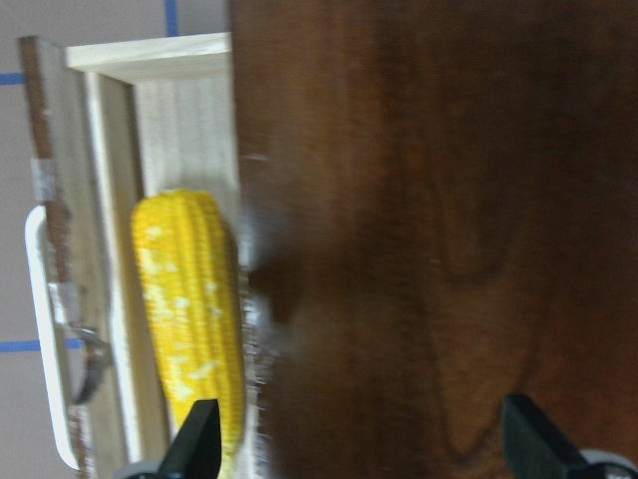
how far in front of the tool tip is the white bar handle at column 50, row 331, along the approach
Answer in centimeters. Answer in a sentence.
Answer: The white bar handle at column 50, row 331 lies ahead of the gripper tips, along the gripper axis, by 11.0 centimeters.
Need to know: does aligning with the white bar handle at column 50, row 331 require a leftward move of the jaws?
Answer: Yes.
